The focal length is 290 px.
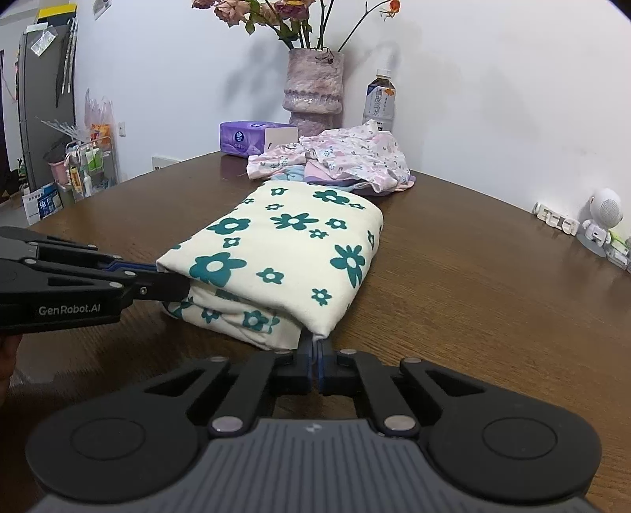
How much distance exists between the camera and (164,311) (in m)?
0.203

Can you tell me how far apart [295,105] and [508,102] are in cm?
45.7

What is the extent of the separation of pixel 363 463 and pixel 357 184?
0.387 m

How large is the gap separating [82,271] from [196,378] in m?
0.097

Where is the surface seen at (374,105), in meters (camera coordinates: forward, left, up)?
(0.536, -0.121, 0.331)

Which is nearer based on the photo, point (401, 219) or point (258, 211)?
point (258, 211)

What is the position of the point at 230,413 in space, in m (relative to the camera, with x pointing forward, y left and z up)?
(0.060, 0.019, -0.033)

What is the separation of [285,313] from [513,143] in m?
0.602

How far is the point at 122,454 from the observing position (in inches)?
1.52

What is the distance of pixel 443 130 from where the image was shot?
1.797ft

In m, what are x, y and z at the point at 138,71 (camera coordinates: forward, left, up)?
(1.006, 0.853, 0.943)

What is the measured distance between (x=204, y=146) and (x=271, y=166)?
0.702 meters

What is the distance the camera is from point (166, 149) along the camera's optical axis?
1.114m

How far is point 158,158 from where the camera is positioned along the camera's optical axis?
46.33 inches

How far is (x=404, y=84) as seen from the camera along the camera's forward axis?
54.4 centimetres

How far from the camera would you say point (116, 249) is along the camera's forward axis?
26.5 cm

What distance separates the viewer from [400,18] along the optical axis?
463mm

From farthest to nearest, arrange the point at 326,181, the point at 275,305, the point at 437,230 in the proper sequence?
the point at 326,181 > the point at 437,230 > the point at 275,305

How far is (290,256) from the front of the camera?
0.166 m

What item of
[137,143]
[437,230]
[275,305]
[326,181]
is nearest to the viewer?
[275,305]

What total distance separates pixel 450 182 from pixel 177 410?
2.109ft

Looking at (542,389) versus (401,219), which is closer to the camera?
(542,389)
